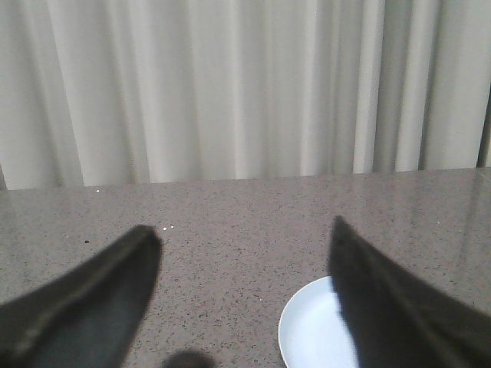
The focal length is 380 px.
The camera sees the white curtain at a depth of 71.1 cm.
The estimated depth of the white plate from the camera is 38.3 cm.
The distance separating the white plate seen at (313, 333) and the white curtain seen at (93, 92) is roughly 57.3 cm.
